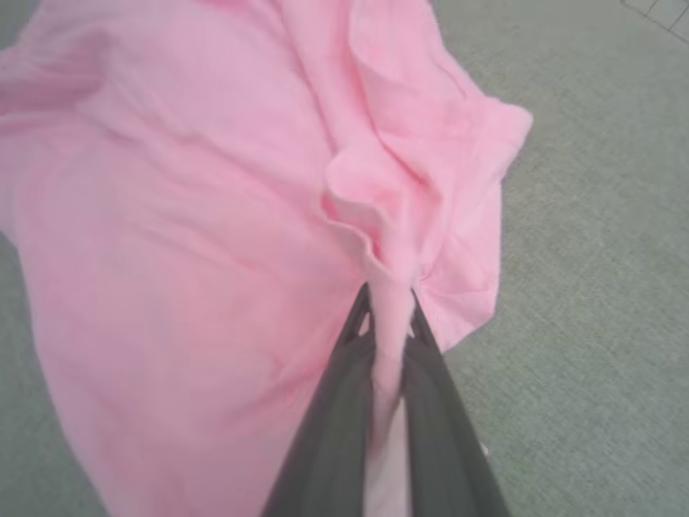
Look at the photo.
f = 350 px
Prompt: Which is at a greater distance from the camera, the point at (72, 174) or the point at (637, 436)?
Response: the point at (72, 174)

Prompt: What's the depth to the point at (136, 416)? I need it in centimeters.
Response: 13.2 cm

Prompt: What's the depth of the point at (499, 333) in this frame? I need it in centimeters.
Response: 14.4 cm

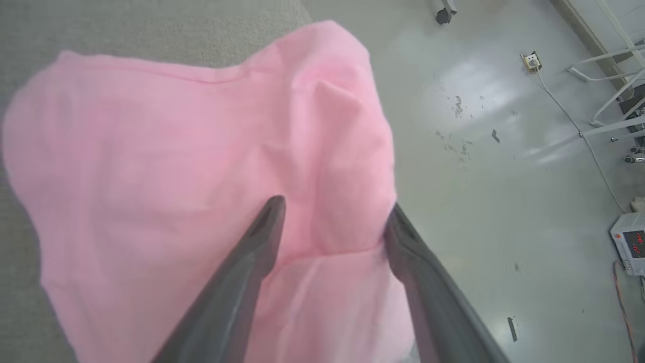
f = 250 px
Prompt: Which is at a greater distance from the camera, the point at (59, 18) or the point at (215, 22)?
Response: the point at (215, 22)

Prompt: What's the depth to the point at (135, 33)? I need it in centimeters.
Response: 16.1 cm

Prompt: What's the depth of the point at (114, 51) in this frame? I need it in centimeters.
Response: 15.0 cm

